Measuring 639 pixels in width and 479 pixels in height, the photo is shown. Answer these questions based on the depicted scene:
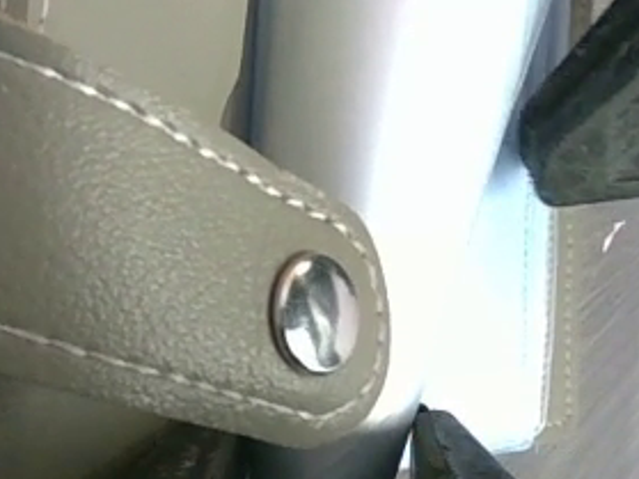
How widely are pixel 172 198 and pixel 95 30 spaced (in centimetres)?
2.5

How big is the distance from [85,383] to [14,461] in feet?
0.05

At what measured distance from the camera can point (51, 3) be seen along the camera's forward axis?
0.341 ft

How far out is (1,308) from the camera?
9.1 cm

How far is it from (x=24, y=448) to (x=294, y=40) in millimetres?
64

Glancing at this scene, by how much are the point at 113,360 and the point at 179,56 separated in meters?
0.05

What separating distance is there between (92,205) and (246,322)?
0.070 feet

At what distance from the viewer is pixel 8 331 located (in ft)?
0.30

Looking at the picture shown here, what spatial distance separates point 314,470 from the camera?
12.9 cm

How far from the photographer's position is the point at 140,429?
0.12 m

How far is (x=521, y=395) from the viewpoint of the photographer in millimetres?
174

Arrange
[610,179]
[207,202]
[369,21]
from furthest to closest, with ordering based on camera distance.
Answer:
[610,179] → [369,21] → [207,202]

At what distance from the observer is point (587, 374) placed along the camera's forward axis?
347 mm

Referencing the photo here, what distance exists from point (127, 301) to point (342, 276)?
30mm

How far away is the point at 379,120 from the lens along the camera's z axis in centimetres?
13.3

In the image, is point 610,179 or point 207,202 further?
point 610,179

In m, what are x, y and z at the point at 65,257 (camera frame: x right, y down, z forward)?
(-0.024, 0.002, 0.093)

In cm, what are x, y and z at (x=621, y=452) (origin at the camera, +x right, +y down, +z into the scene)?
(12.9, 9.1, 41.4)

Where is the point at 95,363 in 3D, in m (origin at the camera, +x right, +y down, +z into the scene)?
(-0.022, 0.012, 0.095)

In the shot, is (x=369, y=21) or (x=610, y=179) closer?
(x=369, y=21)

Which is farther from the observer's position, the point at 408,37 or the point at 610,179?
the point at 610,179

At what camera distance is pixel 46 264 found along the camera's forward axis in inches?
3.65

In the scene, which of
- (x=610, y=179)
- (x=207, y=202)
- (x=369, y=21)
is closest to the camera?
(x=207, y=202)
